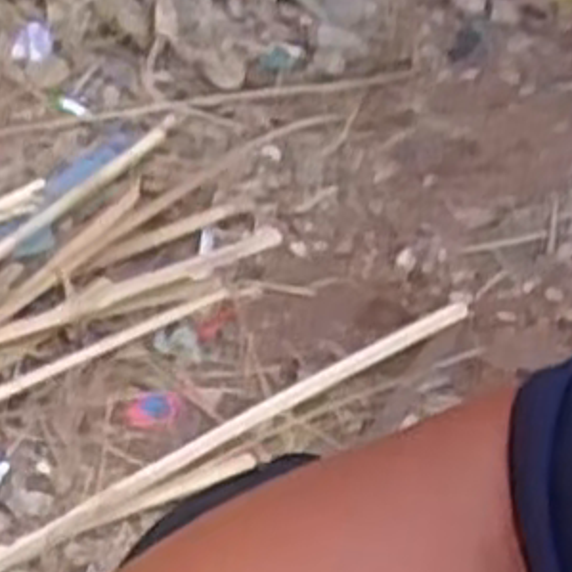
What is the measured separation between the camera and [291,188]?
3.908ft

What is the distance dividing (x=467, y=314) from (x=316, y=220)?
6.77 inches

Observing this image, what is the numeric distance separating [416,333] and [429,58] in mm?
412

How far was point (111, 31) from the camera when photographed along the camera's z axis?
128.0 cm

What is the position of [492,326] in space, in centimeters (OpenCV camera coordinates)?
(16.0, 3.2, 108.4)

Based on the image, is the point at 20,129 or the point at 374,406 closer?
the point at 374,406

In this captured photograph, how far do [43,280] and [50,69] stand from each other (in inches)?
12.34

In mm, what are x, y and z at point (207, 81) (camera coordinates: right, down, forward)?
(-74, -189, 1286)

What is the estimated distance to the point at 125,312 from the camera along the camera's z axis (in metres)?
1.016

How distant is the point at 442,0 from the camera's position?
143.0 centimetres

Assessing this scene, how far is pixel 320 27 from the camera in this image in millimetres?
1358

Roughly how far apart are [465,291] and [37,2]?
0.493 meters

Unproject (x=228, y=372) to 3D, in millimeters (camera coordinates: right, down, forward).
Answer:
(-44, 67, 1058)

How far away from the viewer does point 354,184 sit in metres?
1.200

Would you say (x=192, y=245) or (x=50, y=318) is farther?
(x=192, y=245)

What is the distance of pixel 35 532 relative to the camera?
888 millimetres

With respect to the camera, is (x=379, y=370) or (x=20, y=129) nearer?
(x=379, y=370)

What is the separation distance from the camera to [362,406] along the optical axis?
1.033 m

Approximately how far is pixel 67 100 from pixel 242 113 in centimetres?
15.9

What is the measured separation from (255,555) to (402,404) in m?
0.699

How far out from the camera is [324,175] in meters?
1.205
